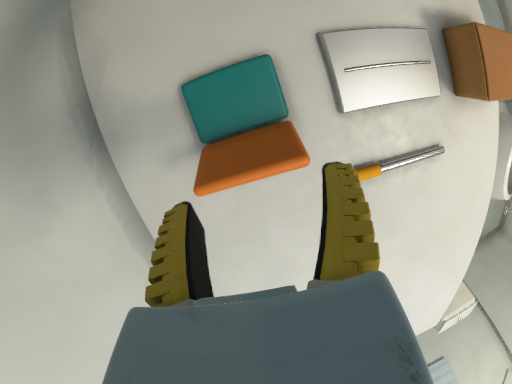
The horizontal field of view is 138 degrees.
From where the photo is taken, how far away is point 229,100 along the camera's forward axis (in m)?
0.279

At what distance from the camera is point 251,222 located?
1.255ft

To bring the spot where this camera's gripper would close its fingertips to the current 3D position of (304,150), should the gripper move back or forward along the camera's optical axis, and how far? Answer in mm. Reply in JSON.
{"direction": "forward", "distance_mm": 88}

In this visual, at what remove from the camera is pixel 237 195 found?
36.1 centimetres

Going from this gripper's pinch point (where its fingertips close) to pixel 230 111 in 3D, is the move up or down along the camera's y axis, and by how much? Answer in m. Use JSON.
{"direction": "up", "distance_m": 0.121}

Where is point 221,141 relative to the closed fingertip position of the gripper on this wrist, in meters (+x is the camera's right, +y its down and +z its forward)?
(-0.051, -0.080, 0.156)

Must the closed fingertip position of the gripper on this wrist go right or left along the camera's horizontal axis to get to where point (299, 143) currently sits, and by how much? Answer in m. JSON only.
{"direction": "right", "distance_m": 0.049}

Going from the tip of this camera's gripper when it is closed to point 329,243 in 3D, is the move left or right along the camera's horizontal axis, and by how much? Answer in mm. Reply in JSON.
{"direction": "right", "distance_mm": 25}

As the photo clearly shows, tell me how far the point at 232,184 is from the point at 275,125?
110mm

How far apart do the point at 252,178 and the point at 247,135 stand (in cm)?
8.4

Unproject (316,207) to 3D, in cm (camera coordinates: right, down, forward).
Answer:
(10.8, 2.8, 36.7)

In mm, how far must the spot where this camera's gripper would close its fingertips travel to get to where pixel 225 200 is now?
232

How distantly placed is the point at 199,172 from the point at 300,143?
0.127 metres

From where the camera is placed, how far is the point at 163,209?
1.237 feet

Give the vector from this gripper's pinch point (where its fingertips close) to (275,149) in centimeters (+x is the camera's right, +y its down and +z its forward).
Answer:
(2.1, -5.7, 10.2)

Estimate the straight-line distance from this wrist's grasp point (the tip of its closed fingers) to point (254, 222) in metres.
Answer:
0.247

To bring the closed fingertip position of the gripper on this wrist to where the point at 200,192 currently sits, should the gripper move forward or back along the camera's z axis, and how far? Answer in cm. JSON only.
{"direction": "forward", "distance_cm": 9.8}

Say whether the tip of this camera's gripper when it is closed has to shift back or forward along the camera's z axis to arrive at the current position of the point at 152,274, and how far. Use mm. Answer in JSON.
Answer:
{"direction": "back", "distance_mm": 58}

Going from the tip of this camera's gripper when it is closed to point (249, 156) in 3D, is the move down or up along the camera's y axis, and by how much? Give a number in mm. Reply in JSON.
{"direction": "up", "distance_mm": 49}

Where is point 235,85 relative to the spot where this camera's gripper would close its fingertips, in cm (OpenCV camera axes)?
(-3.0, -15.6, 12.9)
